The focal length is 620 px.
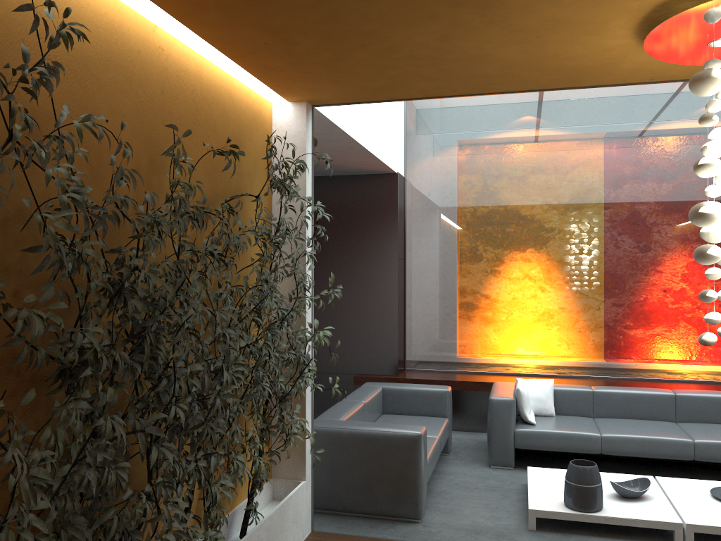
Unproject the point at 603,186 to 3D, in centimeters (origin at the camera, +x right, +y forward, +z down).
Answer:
(282, 724, -98)

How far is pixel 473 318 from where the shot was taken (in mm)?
7612

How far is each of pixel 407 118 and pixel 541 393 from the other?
3714mm

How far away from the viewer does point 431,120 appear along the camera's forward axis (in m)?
7.75

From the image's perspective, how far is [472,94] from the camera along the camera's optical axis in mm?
4109

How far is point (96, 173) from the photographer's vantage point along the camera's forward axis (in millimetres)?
2551

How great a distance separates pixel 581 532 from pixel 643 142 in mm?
4619

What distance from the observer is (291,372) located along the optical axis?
3.86m

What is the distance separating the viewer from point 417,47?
10.7 feet

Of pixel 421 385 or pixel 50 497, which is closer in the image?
pixel 50 497

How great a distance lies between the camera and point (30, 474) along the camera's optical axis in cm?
157

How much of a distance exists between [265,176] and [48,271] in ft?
6.87

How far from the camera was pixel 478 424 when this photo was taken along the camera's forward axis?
7.13 meters

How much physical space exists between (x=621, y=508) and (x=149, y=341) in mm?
3675

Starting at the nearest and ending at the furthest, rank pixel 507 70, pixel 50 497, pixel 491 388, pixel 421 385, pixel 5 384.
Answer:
pixel 50 497 < pixel 5 384 < pixel 507 70 < pixel 421 385 < pixel 491 388

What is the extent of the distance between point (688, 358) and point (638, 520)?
337 centimetres

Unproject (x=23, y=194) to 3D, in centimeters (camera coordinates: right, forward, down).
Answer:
(-117, 218, -26)

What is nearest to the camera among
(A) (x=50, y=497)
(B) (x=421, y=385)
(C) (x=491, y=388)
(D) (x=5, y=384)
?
(A) (x=50, y=497)

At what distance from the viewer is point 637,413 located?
6130 millimetres

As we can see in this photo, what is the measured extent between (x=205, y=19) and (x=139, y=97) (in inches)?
18.9

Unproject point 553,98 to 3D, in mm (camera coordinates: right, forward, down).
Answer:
(2286, 7385, -2028)

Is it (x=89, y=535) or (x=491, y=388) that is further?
(x=491, y=388)

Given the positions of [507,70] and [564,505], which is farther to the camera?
[564,505]
